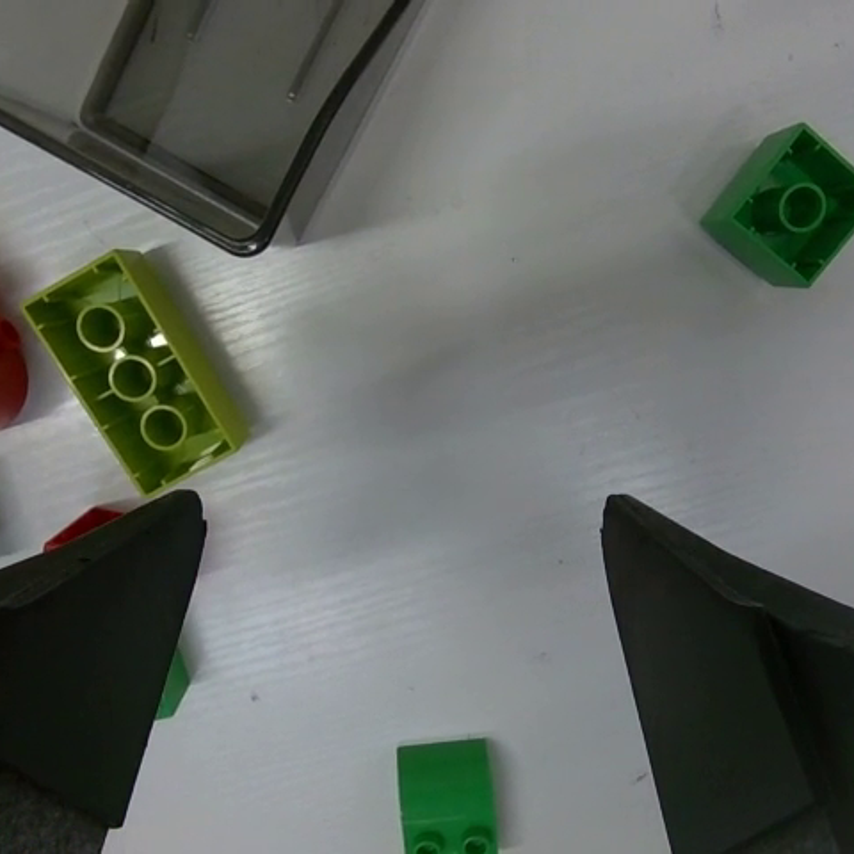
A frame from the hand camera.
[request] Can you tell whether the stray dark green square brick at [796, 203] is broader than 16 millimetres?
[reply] yes
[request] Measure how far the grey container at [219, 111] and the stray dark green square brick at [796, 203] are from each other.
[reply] The distance separating the grey container at [219, 111] and the stray dark green square brick at [796, 203] is roughly 165 millimetres.
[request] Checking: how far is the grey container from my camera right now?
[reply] The distance between the lens and the grey container is 198 millimetres.
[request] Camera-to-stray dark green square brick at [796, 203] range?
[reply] The stray dark green square brick at [796, 203] lies at roughly 195 millimetres from the camera.
